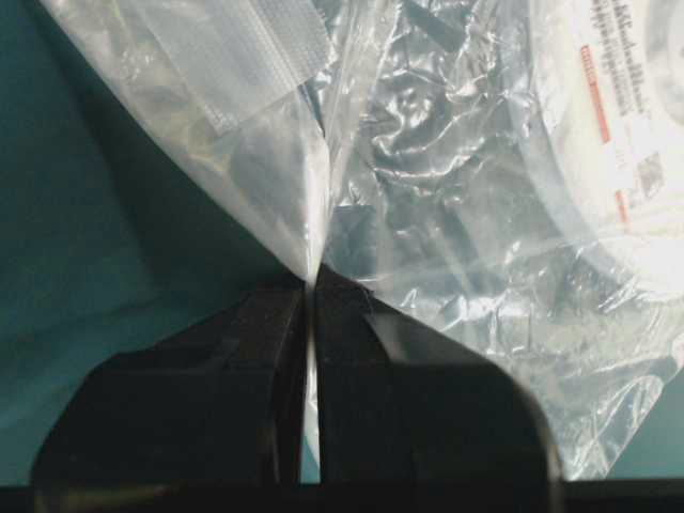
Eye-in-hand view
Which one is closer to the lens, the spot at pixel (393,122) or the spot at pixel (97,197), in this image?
the spot at pixel (97,197)

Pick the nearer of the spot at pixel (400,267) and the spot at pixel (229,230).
the spot at pixel (229,230)

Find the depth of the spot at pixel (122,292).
about 137 millimeters

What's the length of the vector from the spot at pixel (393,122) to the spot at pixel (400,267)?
about 38 millimeters

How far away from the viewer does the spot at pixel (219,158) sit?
about 155 millimeters

